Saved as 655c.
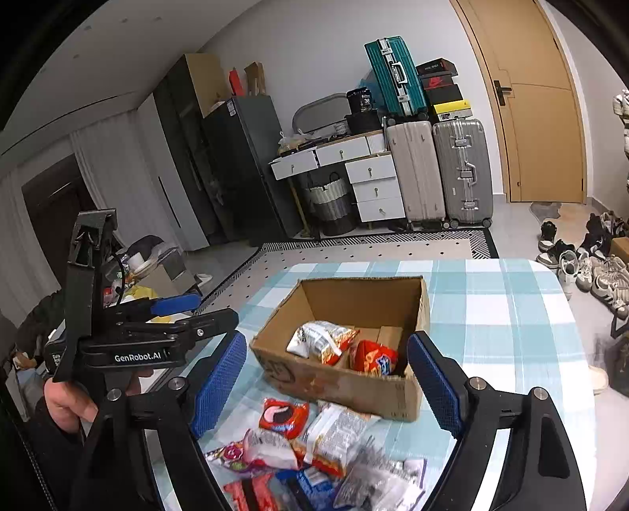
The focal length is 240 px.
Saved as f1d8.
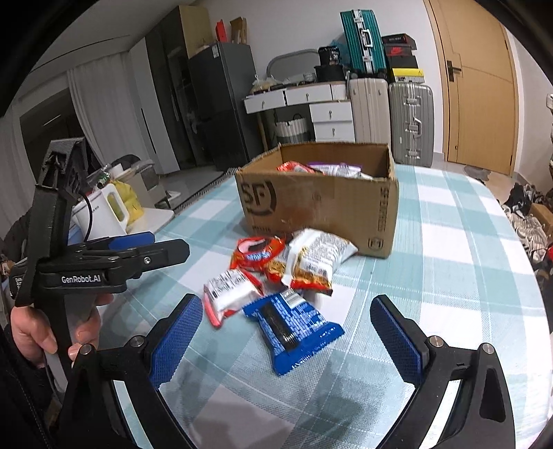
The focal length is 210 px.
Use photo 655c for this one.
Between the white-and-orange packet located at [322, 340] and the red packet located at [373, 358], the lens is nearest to the red packet.
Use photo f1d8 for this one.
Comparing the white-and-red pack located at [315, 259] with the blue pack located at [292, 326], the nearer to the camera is the blue pack.
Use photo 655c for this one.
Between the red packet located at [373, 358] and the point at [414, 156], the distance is 150 cm.
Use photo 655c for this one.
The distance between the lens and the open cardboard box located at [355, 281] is 34 cm.
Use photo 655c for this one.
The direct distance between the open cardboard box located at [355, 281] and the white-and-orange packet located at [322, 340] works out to 10 cm.
